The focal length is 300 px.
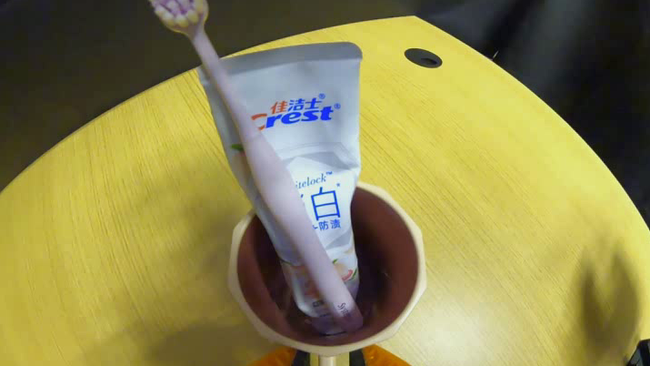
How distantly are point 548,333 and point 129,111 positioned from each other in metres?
0.520

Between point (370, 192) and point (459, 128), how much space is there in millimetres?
241

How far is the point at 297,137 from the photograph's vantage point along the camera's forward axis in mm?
91

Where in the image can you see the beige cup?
(379, 308)

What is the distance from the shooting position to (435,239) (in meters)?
0.222

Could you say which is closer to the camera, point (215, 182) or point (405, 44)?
point (215, 182)

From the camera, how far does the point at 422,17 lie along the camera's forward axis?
454 mm

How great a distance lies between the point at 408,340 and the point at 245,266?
0.148 meters

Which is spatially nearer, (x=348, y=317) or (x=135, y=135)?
(x=348, y=317)

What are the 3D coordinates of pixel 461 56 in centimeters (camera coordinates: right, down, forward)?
(21.6, -23.9, 39.7)

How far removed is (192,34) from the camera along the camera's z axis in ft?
0.267

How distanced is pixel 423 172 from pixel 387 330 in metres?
0.197

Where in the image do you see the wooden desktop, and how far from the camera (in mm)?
(115, 244), 201 mm

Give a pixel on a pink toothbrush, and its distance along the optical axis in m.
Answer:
[261,162], 0.087 m

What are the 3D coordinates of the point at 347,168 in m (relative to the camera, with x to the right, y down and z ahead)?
(0.008, -0.006, 0.100)

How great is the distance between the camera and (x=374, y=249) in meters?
0.127

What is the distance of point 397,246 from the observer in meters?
0.112

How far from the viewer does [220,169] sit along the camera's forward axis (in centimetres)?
24.8

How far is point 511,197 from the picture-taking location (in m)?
0.253

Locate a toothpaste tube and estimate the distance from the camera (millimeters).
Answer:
(302,126), 91 millimeters

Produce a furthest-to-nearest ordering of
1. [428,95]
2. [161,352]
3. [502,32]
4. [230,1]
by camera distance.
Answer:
[502,32]
[428,95]
[230,1]
[161,352]
